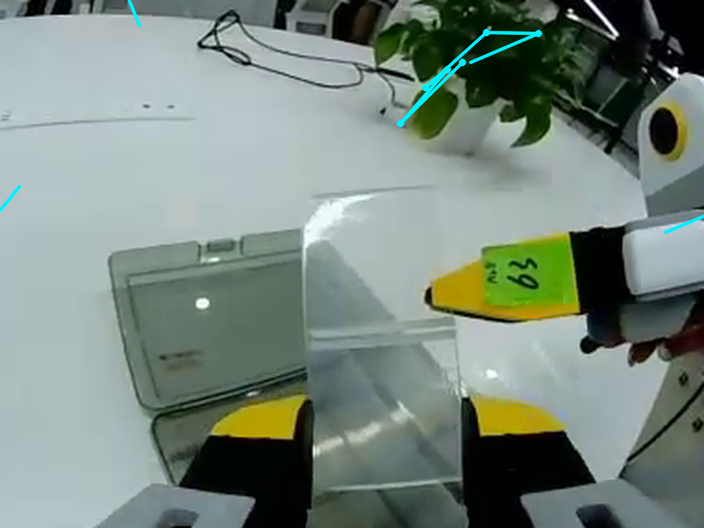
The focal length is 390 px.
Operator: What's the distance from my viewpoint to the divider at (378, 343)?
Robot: 12.9 centimeters
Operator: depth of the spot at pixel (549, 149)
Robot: 97.8 centimeters
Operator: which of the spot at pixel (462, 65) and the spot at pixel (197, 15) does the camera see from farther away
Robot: The spot at pixel (197, 15)
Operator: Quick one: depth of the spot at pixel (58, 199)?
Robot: 26.4 centimeters
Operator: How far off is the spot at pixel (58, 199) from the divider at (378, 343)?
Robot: 30.6 centimeters
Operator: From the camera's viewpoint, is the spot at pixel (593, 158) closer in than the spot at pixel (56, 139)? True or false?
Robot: False
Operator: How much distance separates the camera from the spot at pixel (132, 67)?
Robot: 49.1 centimeters
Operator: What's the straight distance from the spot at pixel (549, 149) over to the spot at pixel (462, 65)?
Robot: 61.6 centimeters
